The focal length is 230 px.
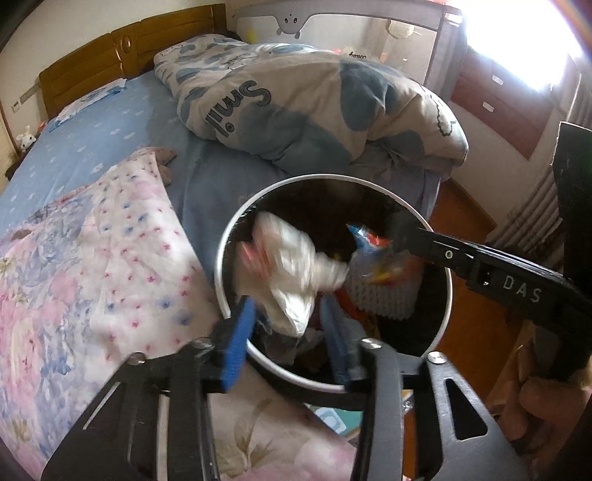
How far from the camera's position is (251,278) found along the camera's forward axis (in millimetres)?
176

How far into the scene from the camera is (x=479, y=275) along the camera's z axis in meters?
0.071

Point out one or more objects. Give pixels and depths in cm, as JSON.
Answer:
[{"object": "trash bin", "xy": [221, 259], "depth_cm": 16.8}]

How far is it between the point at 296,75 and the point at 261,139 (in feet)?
0.410

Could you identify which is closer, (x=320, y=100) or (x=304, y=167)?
(x=320, y=100)

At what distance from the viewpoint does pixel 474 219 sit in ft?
3.591

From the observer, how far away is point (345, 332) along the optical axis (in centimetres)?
8.6

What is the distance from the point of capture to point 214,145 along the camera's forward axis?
1.389 ft

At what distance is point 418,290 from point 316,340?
0.363 ft

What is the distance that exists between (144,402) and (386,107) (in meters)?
0.410

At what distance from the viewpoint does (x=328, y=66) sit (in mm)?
284

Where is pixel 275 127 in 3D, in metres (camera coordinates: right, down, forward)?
(-0.016, -0.182, 0.327)

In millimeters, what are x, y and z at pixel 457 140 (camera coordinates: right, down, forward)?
(366, -217, 346)

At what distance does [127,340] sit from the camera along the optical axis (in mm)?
140

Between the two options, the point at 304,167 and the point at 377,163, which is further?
the point at 377,163

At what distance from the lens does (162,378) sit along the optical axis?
6.1 cm

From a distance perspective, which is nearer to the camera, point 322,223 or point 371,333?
point 371,333

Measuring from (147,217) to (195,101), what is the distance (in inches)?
14.28
